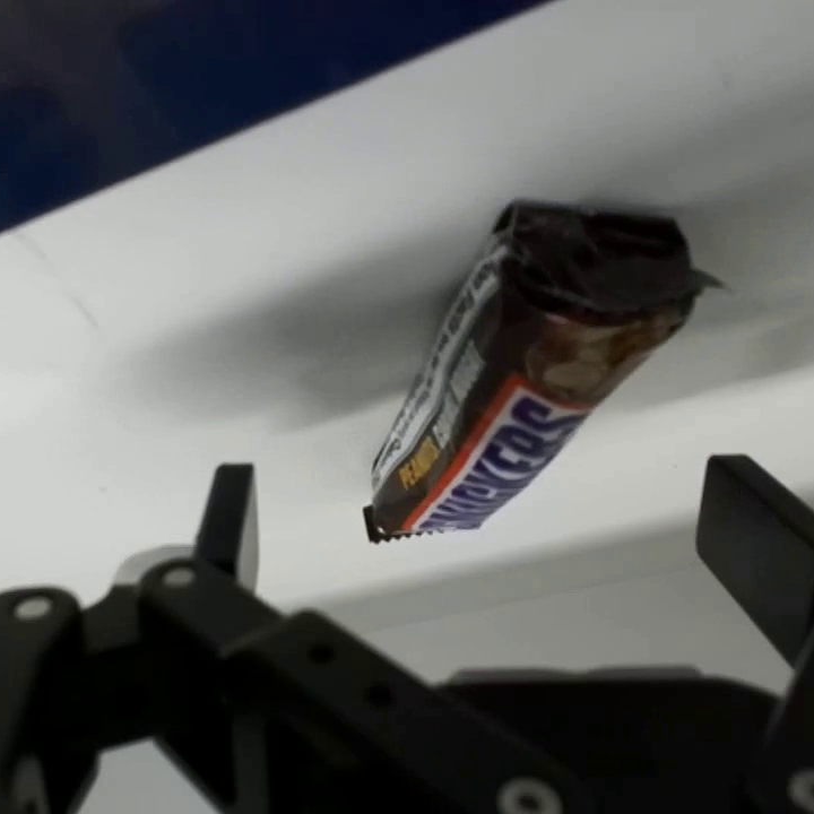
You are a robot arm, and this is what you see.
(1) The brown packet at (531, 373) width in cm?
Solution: 3.3
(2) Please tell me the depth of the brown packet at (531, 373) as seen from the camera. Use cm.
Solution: 13.6
